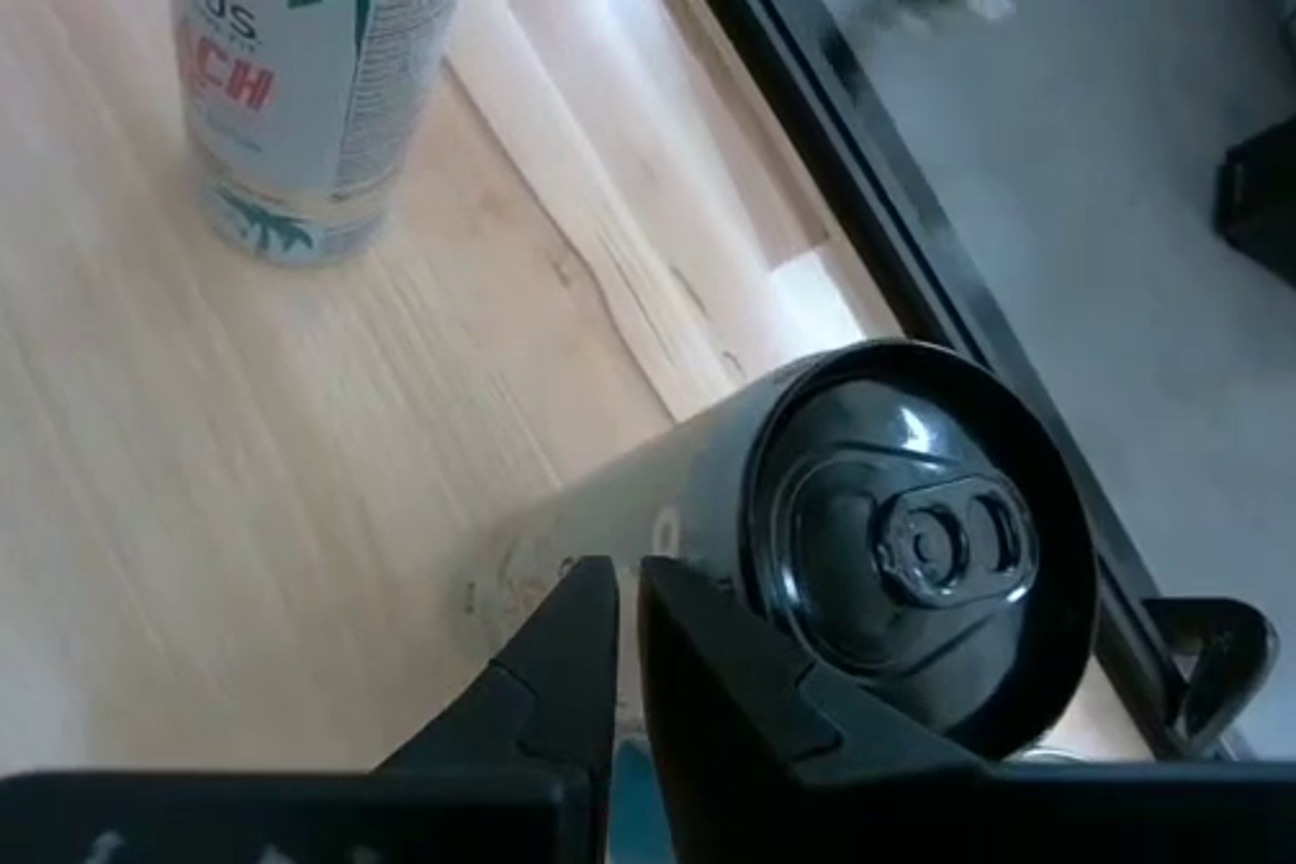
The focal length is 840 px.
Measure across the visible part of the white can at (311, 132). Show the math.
True size ≈ 5.3 cm
Opposite edges: (189, 132), (412, 132)
Size in the image = 412 - 189 = 223 px
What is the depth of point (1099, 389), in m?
1.713
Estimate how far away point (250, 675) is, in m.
0.216
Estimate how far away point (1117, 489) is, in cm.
168.1
